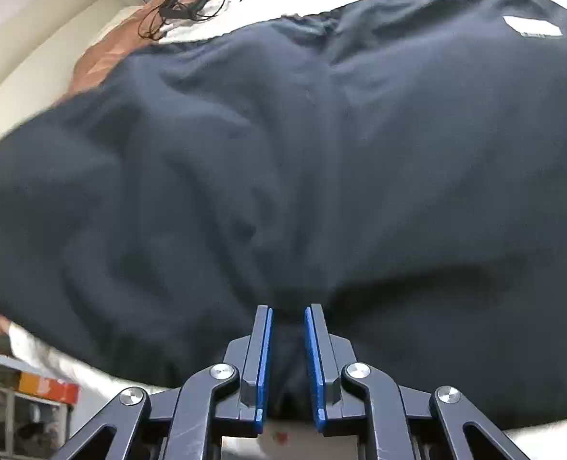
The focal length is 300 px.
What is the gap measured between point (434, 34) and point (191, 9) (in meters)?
0.709

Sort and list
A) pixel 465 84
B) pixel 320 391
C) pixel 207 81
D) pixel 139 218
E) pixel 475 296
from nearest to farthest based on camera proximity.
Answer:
pixel 320 391
pixel 475 296
pixel 465 84
pixel 139 218
pixel 207 81

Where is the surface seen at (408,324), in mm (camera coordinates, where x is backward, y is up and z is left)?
(-110, -39, -52)

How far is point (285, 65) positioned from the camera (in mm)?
189

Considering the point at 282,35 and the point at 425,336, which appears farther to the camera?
the point at 282,35

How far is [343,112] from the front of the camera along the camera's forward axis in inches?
6.36

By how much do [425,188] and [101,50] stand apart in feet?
3.705

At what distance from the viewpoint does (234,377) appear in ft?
0.245

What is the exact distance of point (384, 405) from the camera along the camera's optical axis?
0.062 metres

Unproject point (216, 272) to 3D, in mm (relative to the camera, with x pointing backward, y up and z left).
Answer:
(-143, -21, 33)

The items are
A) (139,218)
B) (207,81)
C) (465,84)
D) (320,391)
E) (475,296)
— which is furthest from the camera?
(207,81)

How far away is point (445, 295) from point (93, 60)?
3.923ft

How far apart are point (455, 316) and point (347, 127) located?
0.112 m

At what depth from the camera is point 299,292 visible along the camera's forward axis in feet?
0.412

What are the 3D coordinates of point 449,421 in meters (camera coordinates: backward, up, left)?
(-0.052, -0.047, -0.040)

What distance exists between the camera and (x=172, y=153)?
0.169 meters

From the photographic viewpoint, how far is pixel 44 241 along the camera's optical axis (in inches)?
6.75

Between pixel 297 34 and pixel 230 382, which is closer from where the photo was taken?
pixel 230 382

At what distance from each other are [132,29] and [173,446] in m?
1.039

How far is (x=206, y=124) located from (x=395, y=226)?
130mm

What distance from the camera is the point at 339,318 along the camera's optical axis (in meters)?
0.122

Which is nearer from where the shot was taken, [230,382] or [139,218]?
[230,382]

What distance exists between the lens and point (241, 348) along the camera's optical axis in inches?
3.55
